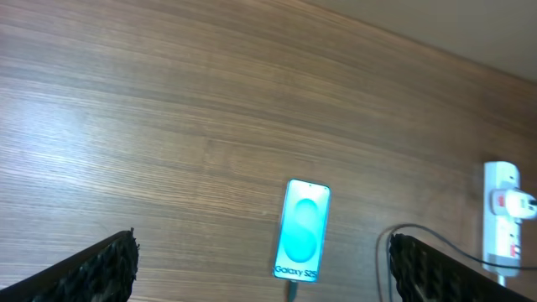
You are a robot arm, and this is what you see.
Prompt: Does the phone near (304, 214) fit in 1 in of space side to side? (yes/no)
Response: No

